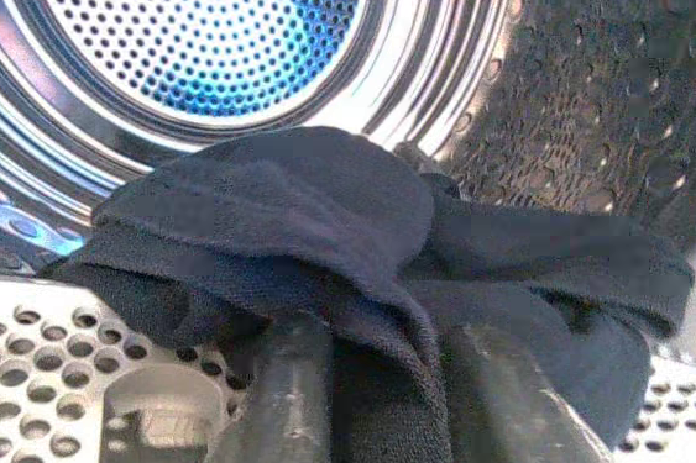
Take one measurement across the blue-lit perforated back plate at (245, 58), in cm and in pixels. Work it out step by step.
Actual size ≈ 26.0 cm
Edges: (88, 58), (335, 58)
Apparent size = 335 - 88 = 247 px
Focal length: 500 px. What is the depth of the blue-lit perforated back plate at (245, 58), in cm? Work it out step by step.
Distance = focal length · actual size / apparent size = 500 · 26.0 / 247 = 52.6 cm
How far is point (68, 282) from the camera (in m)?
0.120
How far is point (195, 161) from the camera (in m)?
0.128
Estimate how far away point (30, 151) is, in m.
0.469
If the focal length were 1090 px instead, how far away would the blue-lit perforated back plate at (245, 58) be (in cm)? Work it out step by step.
Distance = focal length · actual size / apparent size = 1090 · 26.0 / 247 = 114.7 cm
